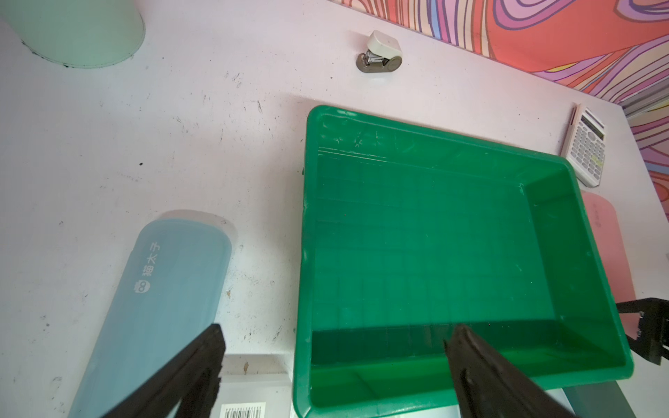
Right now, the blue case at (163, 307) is 0.17 m from the gripper tips.
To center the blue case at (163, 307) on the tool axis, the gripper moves 0.14 m to the left and 0.07 m down.
